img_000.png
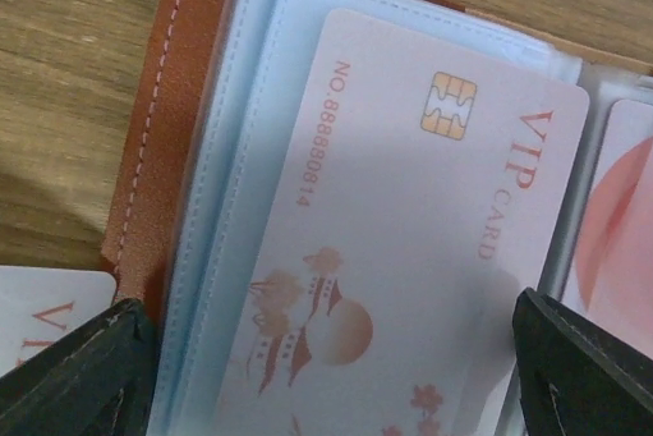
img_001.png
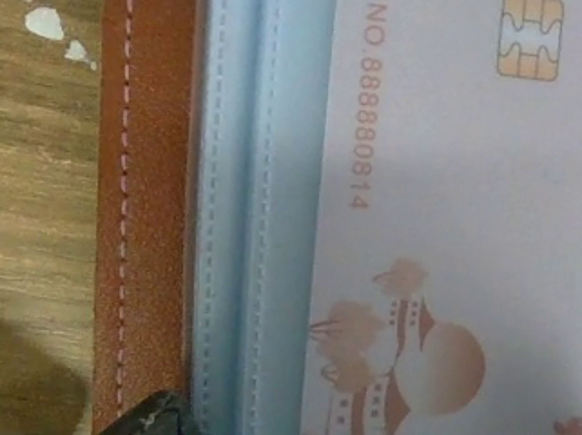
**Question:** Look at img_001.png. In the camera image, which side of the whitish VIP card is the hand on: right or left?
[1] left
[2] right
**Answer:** 1

